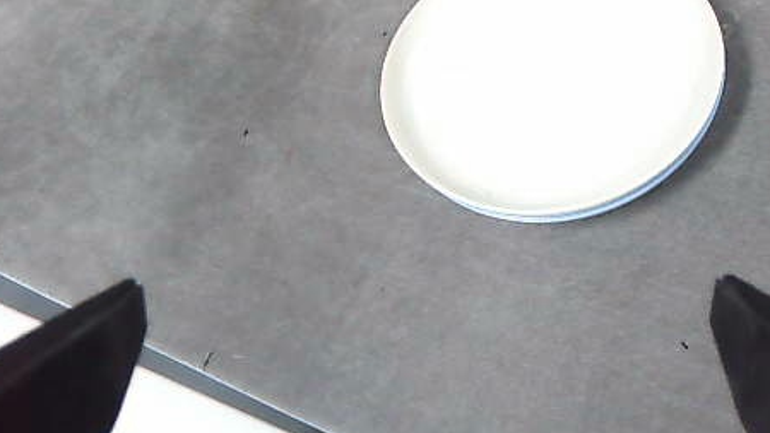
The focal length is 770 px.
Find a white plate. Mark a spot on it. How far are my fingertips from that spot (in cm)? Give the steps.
Where the fingertips would meet: at (434, 302), depth: about 12.3 cm
White plate: at (553, 76), depth: about 48.4 cm
Ahead = object depth - fingertip depth = 48.4 - 12.3 = 36.1 cm
Right of the fingertips: about 7.8 cm
Down from the fingertips: about -5.5 cm
Distance = sqrt(ahead^2 + right^2 + down^2) = sqrt(36.1^2 + 7.8^2 + (-5.5)^2) = 37.3 cm
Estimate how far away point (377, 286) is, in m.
0.46
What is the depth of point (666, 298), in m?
0.40
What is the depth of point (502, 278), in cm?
43.6
